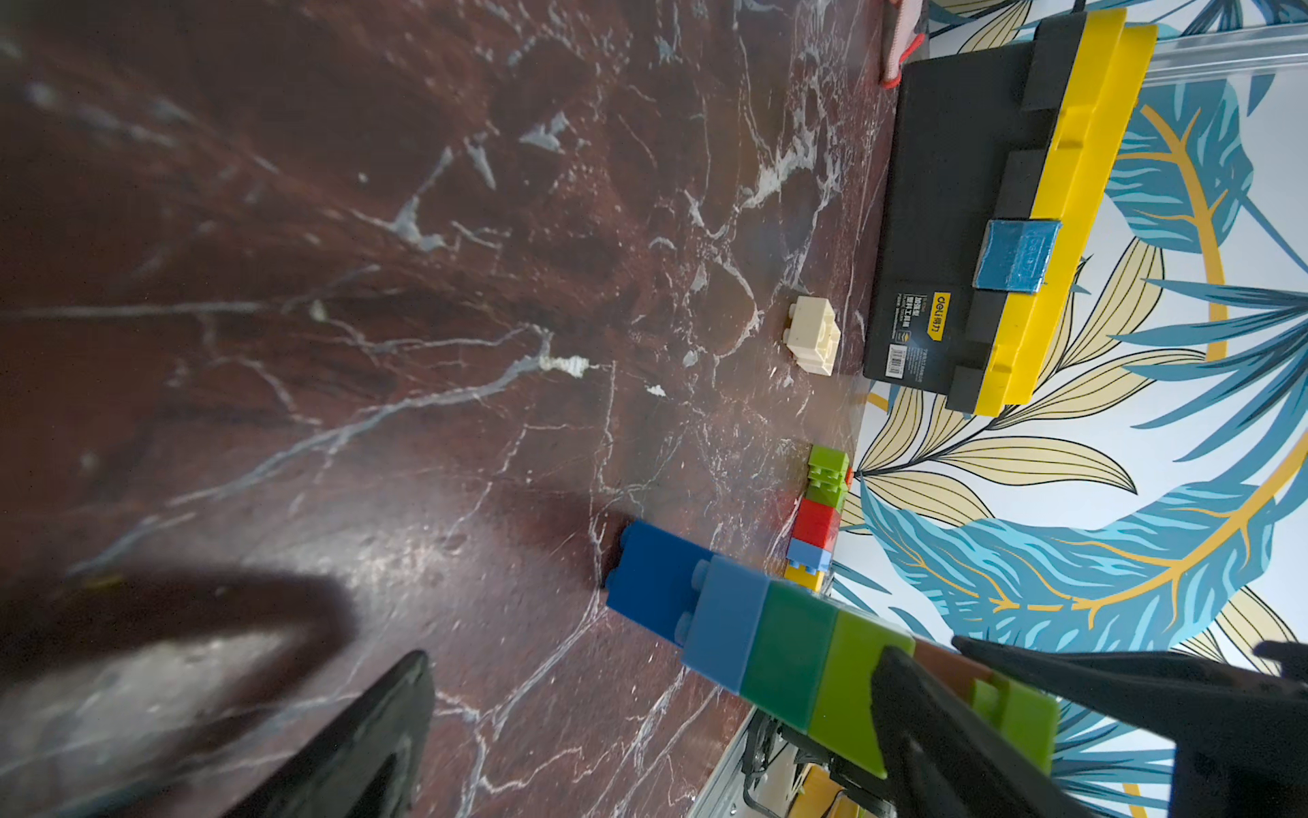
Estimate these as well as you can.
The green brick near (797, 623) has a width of 0.7 inches.
